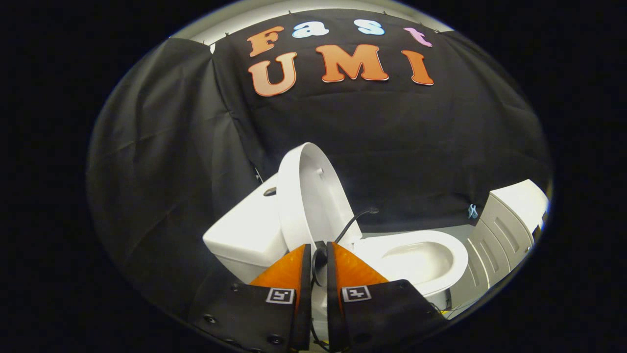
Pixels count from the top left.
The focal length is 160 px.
[INFO] estimated depth of pixel (448, 141): 756 millimeters
[INFO] estimated depth of pixel (221, 114): 816 millimeters
[INFO] far object pixel (392, 243) vs pixel (280, 160): Pixel (280, 160)
[INFO] pixel (263, 139) depth: 1002 millimeters
[INFO] closer: pixel (327, 94) or pixel (252, 150): Pixel (327, 94)
[INFO] pixel (280, 160) → pixel (448, 141) length: 1148 millimeters
